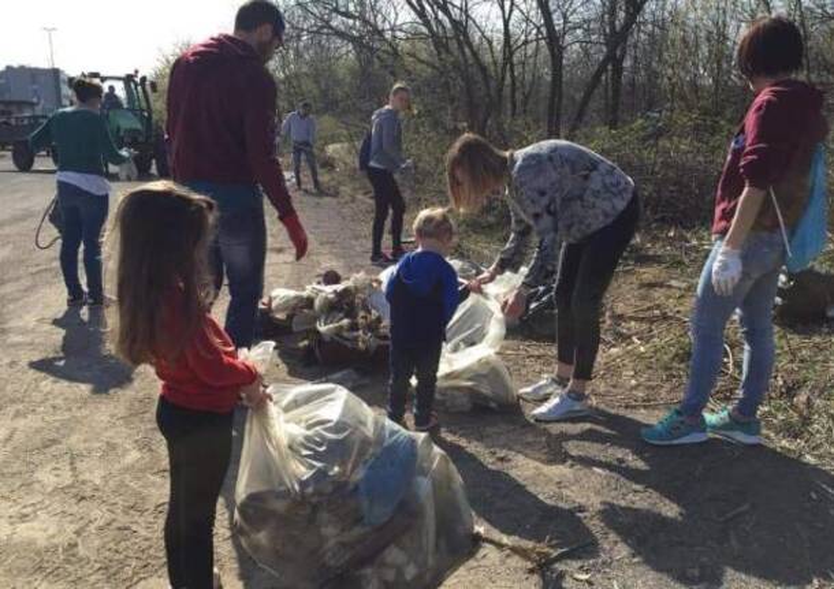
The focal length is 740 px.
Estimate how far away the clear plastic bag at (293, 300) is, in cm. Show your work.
Endpoints: (268, 298), (313, 298)
Actual span ≈ 28.9 cm
Span in the image = 313 - 268 = 45 px
Distance = focal length * actual span / span in the image = 740 * 28.9 / 45 = 475.2 cm
